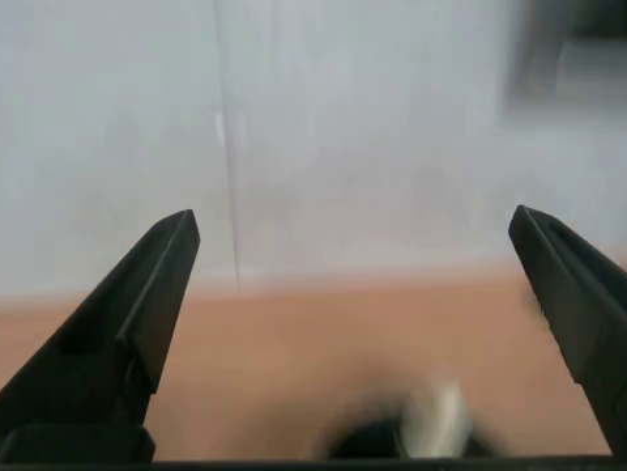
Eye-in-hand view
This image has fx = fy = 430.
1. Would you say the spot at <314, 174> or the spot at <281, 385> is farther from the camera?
spot at <314, 174>
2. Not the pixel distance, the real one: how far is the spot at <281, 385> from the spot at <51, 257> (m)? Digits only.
0.420
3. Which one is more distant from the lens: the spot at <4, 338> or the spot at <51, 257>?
spot at <51, 257>
